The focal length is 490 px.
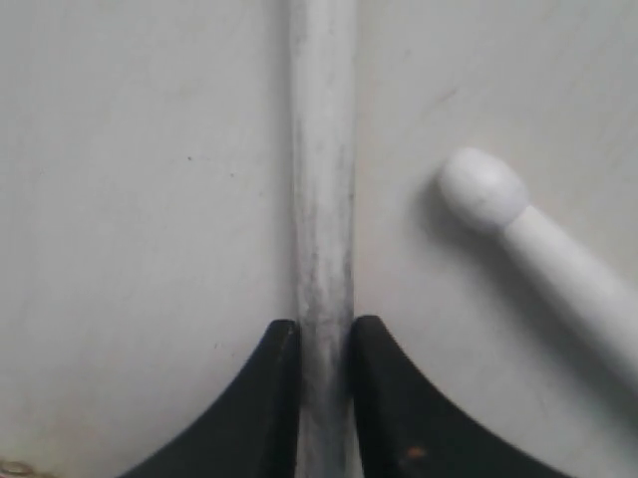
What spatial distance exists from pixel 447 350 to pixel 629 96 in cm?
6.9

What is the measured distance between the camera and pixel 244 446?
6.8 cm

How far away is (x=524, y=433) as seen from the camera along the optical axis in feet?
0.398

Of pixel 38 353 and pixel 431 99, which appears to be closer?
pixel 431 99

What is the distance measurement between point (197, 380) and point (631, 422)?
0.384 ft

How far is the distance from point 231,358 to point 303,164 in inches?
2.82

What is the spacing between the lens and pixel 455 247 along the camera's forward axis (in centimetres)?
11.6

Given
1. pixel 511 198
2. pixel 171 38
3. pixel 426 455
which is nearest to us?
pixel 426 455

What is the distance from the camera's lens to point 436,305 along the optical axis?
122 millimetres

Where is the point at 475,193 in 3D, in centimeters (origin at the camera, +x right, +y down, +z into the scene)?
(3.1, -0.5, 9.9)

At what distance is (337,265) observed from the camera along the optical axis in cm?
10.8

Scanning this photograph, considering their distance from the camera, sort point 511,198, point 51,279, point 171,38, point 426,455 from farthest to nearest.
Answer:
point 51,279 → point 171,38 → point 511,198 → point 426,455

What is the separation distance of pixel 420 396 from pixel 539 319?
0.155 feet

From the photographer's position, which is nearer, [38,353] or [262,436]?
[262,436]

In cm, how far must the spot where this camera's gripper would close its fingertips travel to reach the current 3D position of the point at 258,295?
2.9

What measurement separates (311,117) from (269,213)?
0.119 feet

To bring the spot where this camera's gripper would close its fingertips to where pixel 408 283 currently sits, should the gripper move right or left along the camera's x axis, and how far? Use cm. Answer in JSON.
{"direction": "right", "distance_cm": 2.1}

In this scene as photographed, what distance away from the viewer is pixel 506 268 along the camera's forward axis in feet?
0.369

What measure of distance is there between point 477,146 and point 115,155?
0.334 ft

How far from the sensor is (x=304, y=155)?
0.107 metres

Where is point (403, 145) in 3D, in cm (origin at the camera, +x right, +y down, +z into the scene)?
(2.0, -1.7, 11.5)

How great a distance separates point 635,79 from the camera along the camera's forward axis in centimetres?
9.7

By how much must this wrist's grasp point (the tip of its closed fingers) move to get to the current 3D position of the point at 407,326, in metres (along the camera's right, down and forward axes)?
(0.021, -0.006, 0.006)

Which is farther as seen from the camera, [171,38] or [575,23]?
[171,38]

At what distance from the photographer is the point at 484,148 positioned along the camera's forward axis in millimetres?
109

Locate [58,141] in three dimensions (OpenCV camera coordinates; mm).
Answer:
(-80, -24, 153)

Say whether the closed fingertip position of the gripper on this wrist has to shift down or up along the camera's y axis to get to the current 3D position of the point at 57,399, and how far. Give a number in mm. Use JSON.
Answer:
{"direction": "down", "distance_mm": 32}
